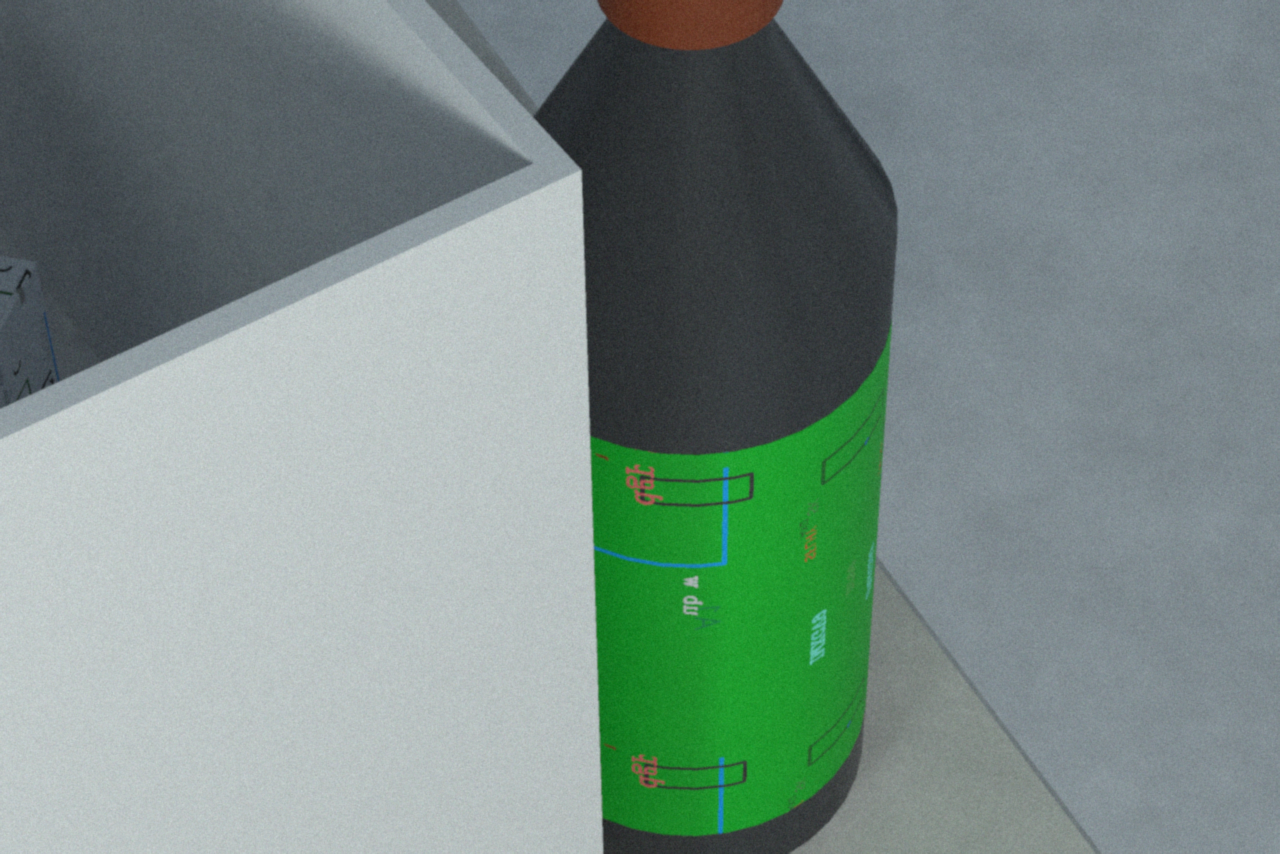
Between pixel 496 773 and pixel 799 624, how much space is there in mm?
72

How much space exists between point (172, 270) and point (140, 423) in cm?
21.0

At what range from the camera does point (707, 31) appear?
1.684 feet

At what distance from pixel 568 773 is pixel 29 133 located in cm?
21.6

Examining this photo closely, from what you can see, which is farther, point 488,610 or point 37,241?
point 37,241

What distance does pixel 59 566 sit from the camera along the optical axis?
1.507ft

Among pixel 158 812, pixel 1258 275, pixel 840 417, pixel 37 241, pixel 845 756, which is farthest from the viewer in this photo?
pixel 1258 275

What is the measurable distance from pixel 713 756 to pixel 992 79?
1367mm

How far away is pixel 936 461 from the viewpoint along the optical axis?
1759mm

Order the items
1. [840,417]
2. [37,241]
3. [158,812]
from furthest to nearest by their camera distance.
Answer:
[37,241], [840,417], [158,812]

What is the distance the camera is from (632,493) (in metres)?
0.57

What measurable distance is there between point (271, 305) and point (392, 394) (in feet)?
0.10

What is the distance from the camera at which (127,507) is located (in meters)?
0.46

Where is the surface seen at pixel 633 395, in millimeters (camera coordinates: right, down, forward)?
(-1, -5, 548)

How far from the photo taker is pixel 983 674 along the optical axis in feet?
5.47

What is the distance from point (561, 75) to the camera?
195.6 centimetres

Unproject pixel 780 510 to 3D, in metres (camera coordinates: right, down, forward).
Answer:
(0.024, 0.014, 0.573)

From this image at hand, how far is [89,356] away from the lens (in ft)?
2.43

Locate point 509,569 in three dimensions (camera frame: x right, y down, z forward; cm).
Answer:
(-2.0, 2.2, 52.1)

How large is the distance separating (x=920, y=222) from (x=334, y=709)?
1.38 metres

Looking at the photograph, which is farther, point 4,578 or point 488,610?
point 488,610

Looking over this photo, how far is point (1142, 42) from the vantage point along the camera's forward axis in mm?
1970

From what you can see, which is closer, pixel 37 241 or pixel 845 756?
pixel 845 756
